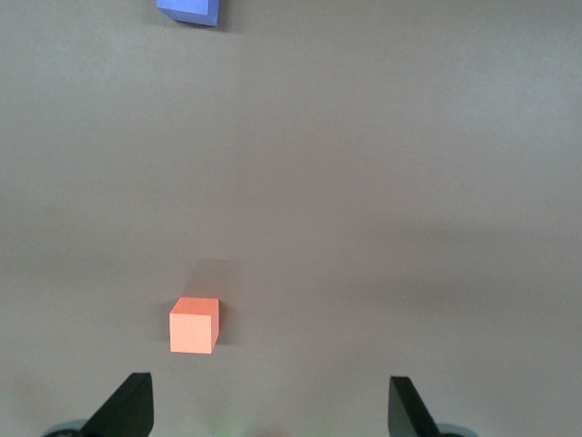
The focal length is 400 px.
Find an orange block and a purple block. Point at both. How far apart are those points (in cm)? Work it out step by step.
Orange block: at (195, 327), depth ≈ 58.5 cm
Purple block: at (189, 3), depth ≈ 46.7 cm
Offset across the image ≈ 40.5 cm
Depth offset = 58.5 - 46.7 = 11.8 cm
Total distance = √(offset across the image² + depth offset²) = √(40.5² + 11.8²) = 42.2 cm
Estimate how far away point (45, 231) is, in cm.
60.0
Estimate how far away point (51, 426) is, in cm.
70.0
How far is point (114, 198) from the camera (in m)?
0.59
